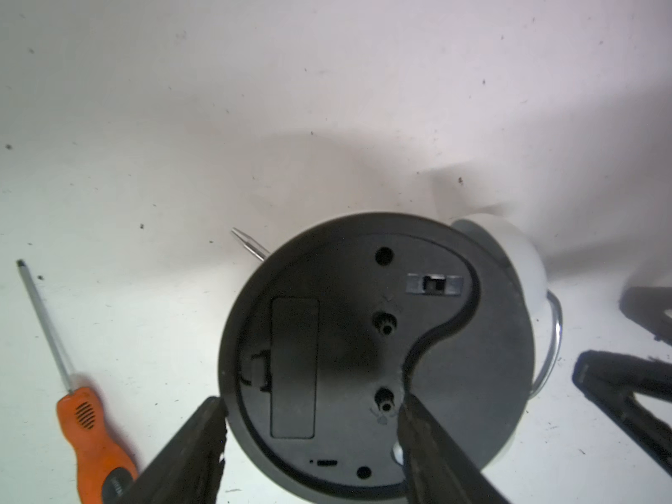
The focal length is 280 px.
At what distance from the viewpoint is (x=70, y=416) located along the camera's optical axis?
142 mm

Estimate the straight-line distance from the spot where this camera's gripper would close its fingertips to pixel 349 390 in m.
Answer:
0.018

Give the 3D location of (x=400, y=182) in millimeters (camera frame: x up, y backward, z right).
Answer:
(33, -144, 31)

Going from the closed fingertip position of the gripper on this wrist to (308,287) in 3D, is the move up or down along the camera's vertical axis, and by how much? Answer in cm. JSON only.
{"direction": "up", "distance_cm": 3.8}

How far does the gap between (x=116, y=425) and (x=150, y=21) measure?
0.680ft

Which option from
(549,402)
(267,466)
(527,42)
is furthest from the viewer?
(549,402)

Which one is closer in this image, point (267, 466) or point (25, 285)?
point (267, 466)

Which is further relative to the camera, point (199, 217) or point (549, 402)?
point (549, 402)

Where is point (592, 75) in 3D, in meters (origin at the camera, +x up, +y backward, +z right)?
(0.078, -0.142, 0.119)

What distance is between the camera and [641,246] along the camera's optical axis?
164 mm

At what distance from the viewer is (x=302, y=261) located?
9.8 centimetres

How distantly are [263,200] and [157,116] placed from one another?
2.44 inches

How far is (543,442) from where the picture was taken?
190 mm

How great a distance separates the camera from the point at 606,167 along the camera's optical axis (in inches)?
6.00

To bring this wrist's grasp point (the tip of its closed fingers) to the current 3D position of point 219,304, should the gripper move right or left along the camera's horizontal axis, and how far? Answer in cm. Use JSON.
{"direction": "left", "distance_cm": 5.7}

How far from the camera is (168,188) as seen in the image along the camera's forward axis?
5.32 inches

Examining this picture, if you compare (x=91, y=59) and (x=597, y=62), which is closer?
(x=91, y=59)

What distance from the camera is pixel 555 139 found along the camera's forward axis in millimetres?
146

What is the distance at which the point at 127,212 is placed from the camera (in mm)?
136

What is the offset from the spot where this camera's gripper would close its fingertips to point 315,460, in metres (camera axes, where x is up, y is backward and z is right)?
(-0.029, -0.019, -0.001)

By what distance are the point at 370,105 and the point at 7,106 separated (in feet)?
0.568

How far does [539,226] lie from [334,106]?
12.0cm

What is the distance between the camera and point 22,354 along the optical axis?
14.8 cm

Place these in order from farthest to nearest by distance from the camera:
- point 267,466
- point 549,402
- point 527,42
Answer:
point 549,402 > point 527,42 > point 267,466

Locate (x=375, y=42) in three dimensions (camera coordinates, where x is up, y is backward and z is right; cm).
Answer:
(9.0, -12.9, 1.7)

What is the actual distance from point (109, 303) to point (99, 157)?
72 millimetres

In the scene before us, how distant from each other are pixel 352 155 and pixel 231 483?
0.668 feet
